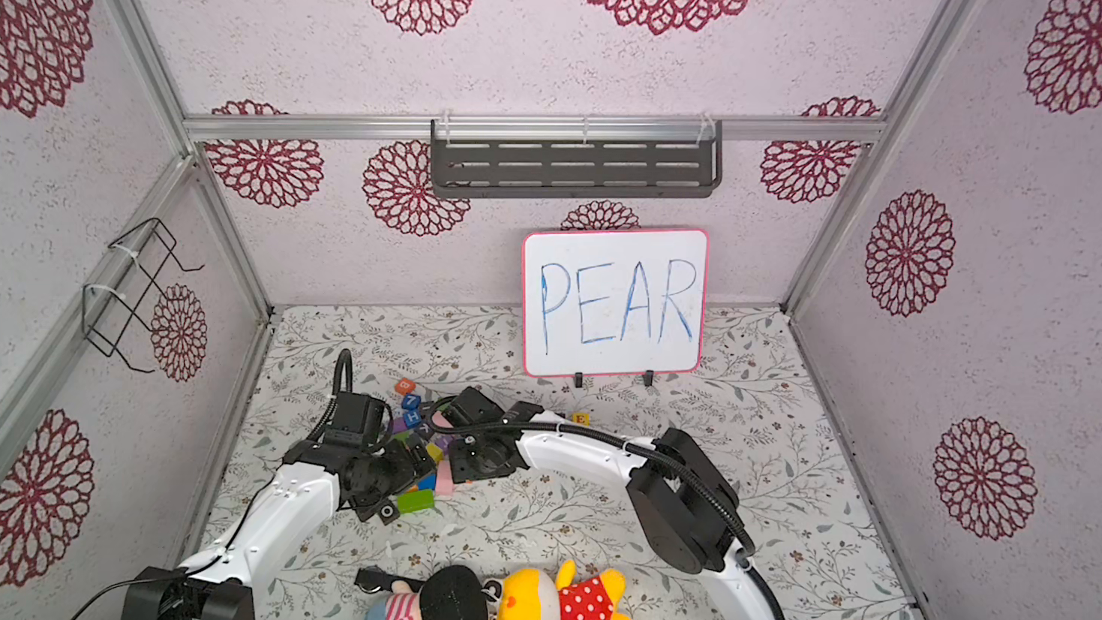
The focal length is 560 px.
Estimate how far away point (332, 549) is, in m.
0.897
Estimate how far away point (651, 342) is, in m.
1.083
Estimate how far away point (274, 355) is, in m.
1.160
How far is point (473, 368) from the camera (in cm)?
113.6
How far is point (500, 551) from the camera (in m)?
0.895
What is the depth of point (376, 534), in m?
0.914
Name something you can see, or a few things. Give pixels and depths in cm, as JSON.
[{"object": "striped plush doll", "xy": [447, 615], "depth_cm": 74.3}, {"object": "yellow plush doll", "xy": [537, 615], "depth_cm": 76.3}]
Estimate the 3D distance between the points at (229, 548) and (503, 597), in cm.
42.6
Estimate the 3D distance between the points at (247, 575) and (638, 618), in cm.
59.3
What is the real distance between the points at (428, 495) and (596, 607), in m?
0.336
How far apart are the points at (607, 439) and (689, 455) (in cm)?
9.1
